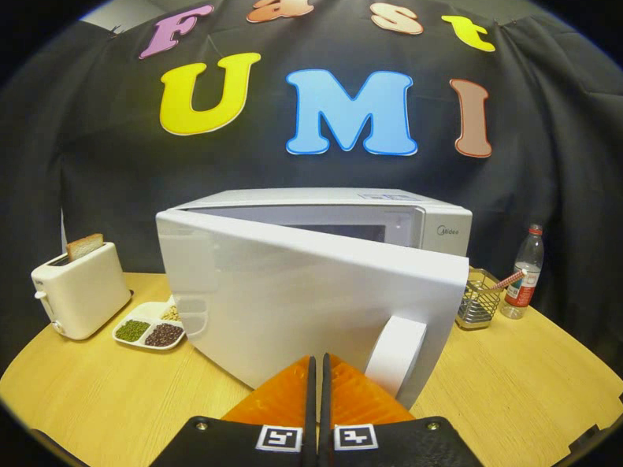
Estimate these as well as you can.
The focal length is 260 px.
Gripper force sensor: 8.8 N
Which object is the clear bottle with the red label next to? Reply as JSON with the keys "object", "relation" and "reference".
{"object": "clear bottle with red label", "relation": "next to", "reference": "wire basket"}
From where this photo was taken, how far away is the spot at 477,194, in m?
~0.630 m
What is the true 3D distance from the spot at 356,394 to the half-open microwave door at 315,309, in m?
~0.070 m
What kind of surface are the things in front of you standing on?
They are standing on a light wood-coloured tabletop.
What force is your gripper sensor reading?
My gripper force sensor is reading 8.8 N.
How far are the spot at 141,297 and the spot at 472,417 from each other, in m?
~0.700 m
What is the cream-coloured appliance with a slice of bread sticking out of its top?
A toaster
